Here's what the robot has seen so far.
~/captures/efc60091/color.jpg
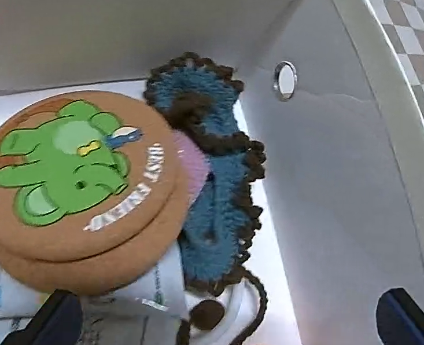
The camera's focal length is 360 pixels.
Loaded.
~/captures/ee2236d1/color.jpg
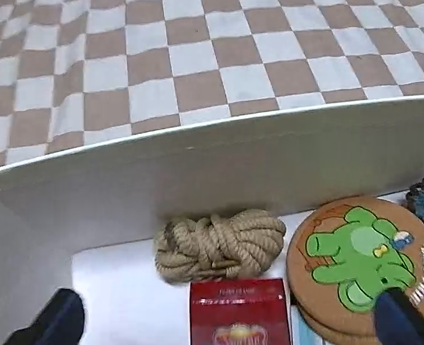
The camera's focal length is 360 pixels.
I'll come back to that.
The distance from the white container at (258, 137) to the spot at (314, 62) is 18.6 cm.
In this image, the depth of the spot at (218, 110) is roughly 27.8 cm.
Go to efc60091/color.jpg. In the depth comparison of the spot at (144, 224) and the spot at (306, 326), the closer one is the spot at (144, 224).
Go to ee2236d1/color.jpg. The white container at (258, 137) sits 15.0 cm from the camera.
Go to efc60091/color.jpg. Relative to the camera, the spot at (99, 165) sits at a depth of 14.7 cm.
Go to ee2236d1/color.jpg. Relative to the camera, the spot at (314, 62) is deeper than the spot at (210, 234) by 9.8 cm.
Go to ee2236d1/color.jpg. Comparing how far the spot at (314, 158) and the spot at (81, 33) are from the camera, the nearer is the spot at (314, 158).
